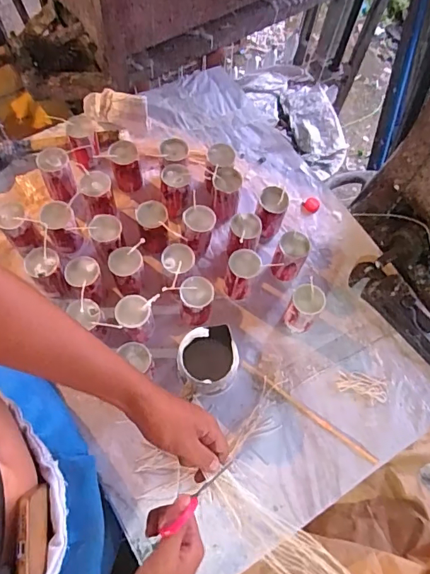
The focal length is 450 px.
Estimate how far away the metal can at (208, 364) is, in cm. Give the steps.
Endpoints: (209, 326), (209, 395)
True size ~ 10.2 cm
Size in the image = 395 - 326 = 69 px
Distance = focal length * true size / size in the image = 450 * 10.2 / 69 = 66.5 cm
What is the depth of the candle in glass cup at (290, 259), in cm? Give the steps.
Endpoints: (301, 233), (277, 279)
True size ~ 8.8 cm
Size in the image = sqrt((301 - 277)**2 + (279 - 233)**2) = 52 px
Distance = focal length * true size / size in the image = 450 * 8.8 / 52 = 76.2 cm
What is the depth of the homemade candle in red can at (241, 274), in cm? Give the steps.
Endpoints: (254, 251), (228, 297)
True size ~ 8.7 cm
Size in the image = sqrt((254 - 228)**2 + (297 - 251)**2) = 53 px
Distance = focal length * true size / size in the image = 450 * 8.7 / 53 = 73.9 cm
